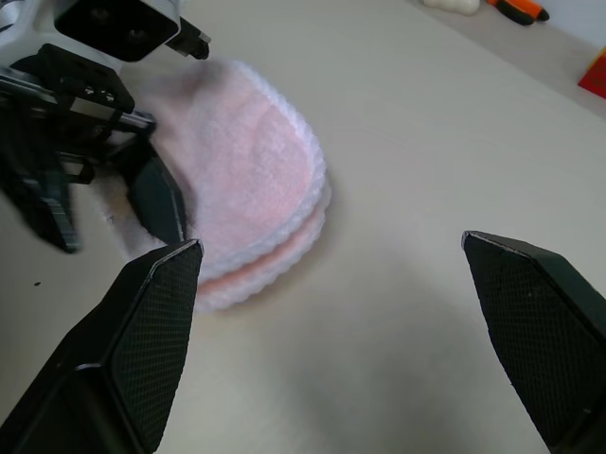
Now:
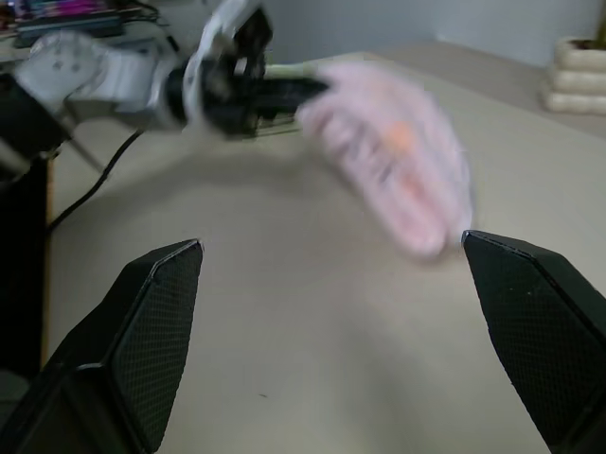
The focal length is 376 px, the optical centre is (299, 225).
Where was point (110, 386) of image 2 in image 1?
on the gripper
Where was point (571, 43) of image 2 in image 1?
out of view
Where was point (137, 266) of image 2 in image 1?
on the gripper
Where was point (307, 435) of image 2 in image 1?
hidden
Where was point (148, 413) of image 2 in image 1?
on the gripper
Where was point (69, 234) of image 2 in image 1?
out of view
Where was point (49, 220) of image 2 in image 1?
out of view
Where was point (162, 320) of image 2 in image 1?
on the gripper
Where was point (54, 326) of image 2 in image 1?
out of view
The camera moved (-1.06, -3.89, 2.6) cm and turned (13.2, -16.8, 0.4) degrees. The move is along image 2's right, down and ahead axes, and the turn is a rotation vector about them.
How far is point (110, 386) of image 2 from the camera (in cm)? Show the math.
Match in image 1: it moves with the camera, so can't triangulate
Estimated depth ≈ 5.5 cm
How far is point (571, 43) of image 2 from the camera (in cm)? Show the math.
Match in image 1: out of view, so can't triangulate
Estimated depth ≈ 49.7 cm
